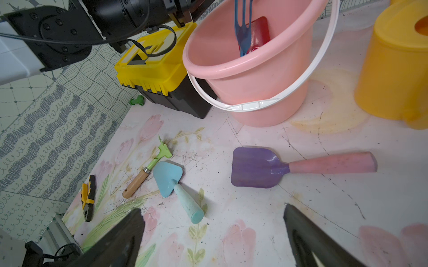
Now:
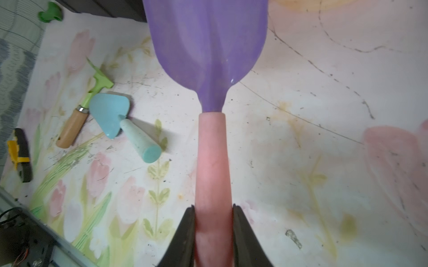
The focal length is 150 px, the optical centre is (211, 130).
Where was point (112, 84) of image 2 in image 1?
[171, 155]
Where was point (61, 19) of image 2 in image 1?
[142, 105]
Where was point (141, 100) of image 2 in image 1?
[190, 171]
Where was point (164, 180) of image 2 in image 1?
[201, 241]
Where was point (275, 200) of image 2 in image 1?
out of view
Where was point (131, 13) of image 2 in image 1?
[191, 111]
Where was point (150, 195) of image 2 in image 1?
[188, 253]
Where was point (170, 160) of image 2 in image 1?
[207, 224]
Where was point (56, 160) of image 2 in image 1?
[115, 207]
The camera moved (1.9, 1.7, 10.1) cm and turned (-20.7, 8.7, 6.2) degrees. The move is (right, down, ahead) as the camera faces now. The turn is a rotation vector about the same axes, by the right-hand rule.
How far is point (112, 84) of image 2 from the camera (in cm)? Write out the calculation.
In image 1: (171, 155)
Lens distortion: small
Corrected for the turn = (171, 155) rotated by (20.7, -8.7, -6.2) degrees = (145, 106)
Parallax in x = 145 − 112 = 33 px
Pixels from centre = 145 − 211 = -66 px
Depth = (focal length × move right − pixels from centre × move ahead) ÷ parallax = (150 × 1.9 − (-66) × 10.1) ÷ 33 = (285 − (-666.6)) ÷ 33 = 951.6 ÷ 33 = 28.8 cm
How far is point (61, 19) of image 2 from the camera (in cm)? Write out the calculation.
In image 1: (142, 105)
Lens distortion: small, but non-square pixels can throw off triangulation
Depth by eye ≈ 43.9 cm
